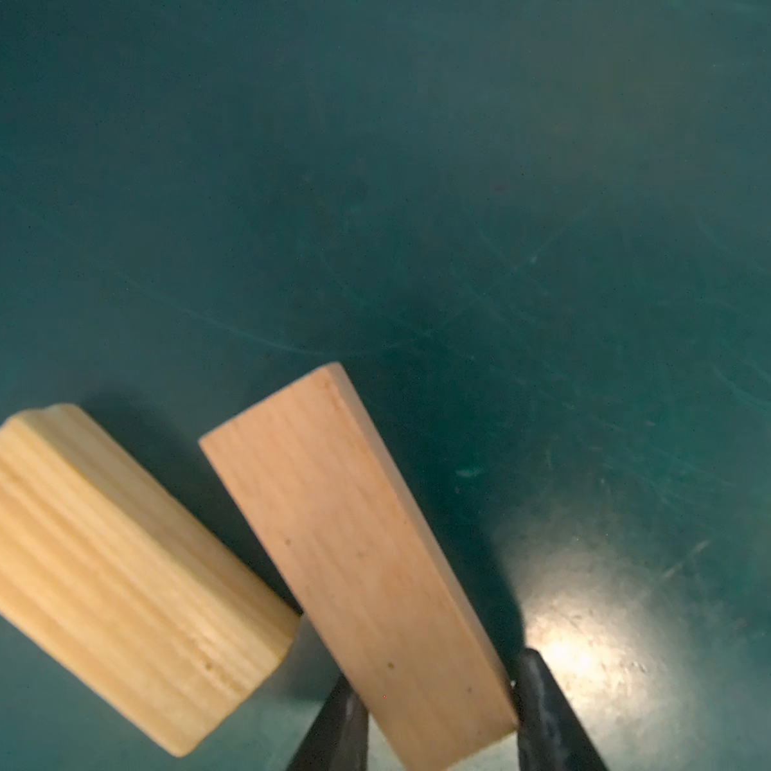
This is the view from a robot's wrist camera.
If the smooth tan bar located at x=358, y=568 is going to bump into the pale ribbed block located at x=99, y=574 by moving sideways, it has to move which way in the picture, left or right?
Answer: left
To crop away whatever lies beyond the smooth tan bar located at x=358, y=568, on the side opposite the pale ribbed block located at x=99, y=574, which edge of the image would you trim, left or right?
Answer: right
